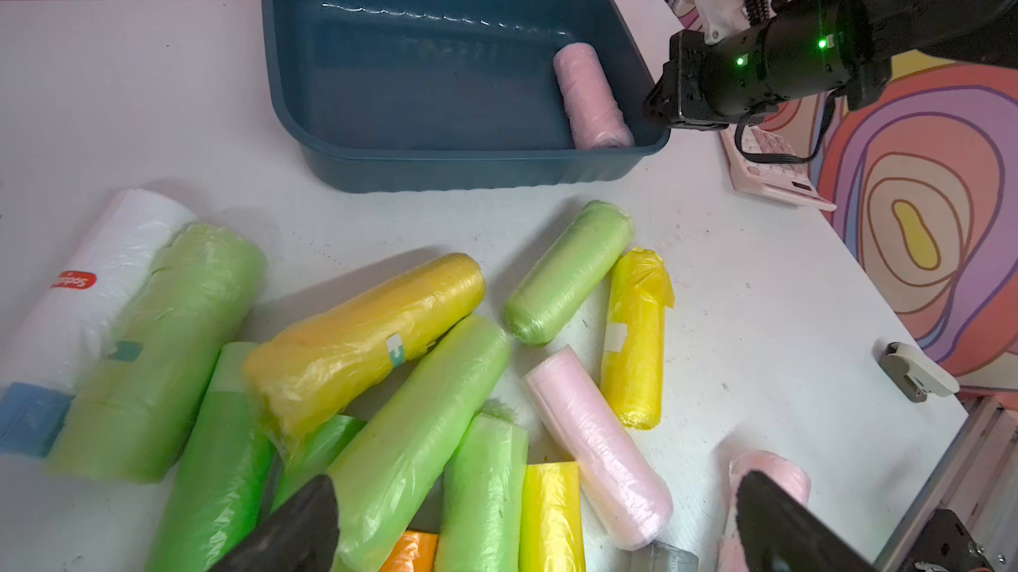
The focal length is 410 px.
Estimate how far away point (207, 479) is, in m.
0.21
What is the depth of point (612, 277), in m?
0.40
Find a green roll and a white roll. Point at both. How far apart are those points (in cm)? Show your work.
Green roll: pixel (576, 262), depth ~ 34.0 cm
White roll: pixel (118, 274), depth ~ 23.4 cm
Offset in the image plane ~ 27.7 cm
Depth offset = 34.0 - 23.4 = 10.6 cm
Straight-line distance = sqrt(offset in the image plane**2 + depth offset**2) = sqrt(27.7**2 + 10.6**2) = 29.7 cm
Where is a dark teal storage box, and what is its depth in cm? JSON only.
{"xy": [416, 33], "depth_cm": 43.4}
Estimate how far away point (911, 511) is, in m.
0.40
